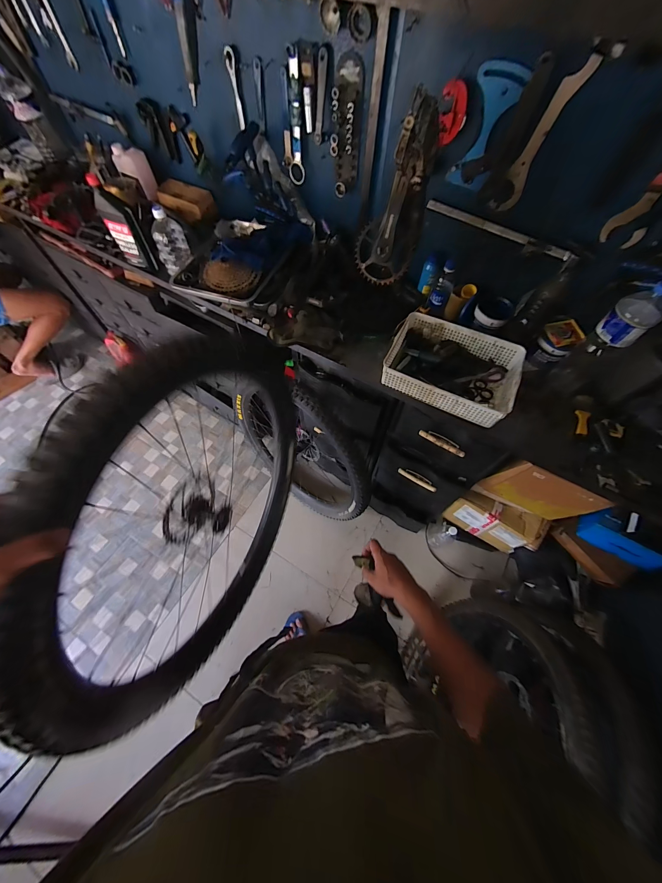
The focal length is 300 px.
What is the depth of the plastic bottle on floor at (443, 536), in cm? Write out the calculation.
Edges: (426, 535), (456, 535)
True span: about 13.7 cm
Span in pixels = 456 - 426 = 30 px
Depth = focal length * true span / span in pixels = 300 * 13.7 / 30 = 137.0 cm
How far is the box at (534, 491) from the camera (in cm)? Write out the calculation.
Edges: (472, 488), (613, 505)
True span: about 44.6 cm
Span in pixels = sqrt((613 - 472)^2 + (505 - 488)^2) = 142 px
Depth = focal length * true span / span in pixels = 300 * 44.6 / 142 = 94.2 cm
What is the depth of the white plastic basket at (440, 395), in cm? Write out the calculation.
Edges: (389, 348), (518, 390)
True span: about 36.8 cm
Span in pixels = sqrt((518 - 389)^2 + (390 - 348)^2) = 136 px
Depth = focal length * true span / span in pixels = 300 * 36.8 / 136 = 81.2 cm
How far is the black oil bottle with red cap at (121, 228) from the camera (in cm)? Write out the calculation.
Edges: (91, 172), (149, 272)
True span: about 36.1 cm
Span in pixels = sqrt((149 - 91)^2 + (272 - 172)^2) = 116 px
Depth = focal length * true span / span in pixels = 300 * 36.1 / 116 = 93.4 cm
